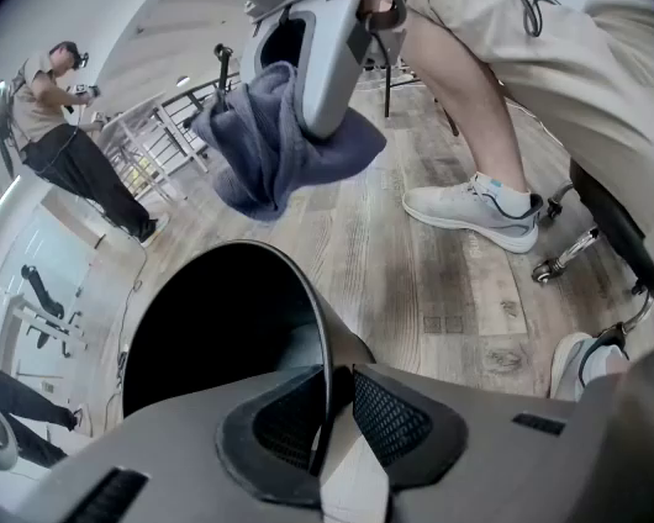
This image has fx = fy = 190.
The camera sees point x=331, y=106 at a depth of 8.8cm.
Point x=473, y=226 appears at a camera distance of 33.6cm.
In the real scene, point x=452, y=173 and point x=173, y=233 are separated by 135.8cm, point to point.
